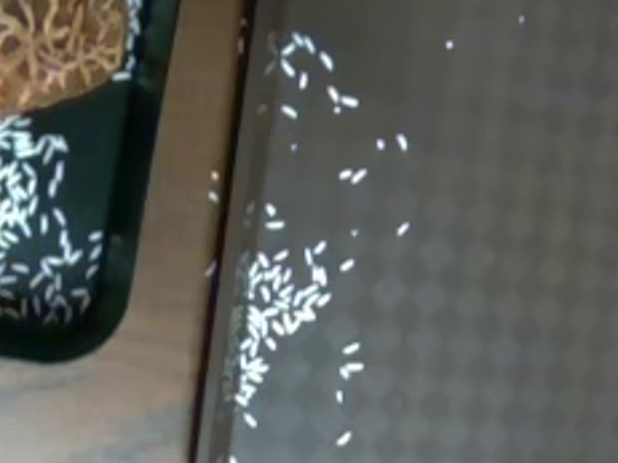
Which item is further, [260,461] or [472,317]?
[472,317]

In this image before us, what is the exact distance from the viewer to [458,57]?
0.358 meters

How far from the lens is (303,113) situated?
0.339 m

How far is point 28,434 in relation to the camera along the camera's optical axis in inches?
12.19

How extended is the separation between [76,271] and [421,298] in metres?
0.135

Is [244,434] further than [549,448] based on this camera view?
No

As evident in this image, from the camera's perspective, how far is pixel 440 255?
0.353 m

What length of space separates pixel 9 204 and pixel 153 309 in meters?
0.064

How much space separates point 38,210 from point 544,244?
203mm

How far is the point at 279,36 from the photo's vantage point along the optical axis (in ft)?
1.109

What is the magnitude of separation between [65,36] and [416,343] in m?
0.175

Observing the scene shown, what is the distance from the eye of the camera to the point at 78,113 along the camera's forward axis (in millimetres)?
315

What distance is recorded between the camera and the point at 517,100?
36.4 cm

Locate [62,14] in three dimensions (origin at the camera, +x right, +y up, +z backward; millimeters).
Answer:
(-83, 72, -294)

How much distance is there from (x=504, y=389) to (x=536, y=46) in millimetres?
142

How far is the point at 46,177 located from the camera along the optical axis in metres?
0.312

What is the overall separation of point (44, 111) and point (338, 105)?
0.111 meters

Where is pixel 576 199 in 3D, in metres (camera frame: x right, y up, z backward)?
(0.112, 0.013, -0.370)

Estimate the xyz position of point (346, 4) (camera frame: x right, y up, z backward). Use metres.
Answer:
(0.014, 0.088, -0.346)

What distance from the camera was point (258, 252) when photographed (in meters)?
0.333
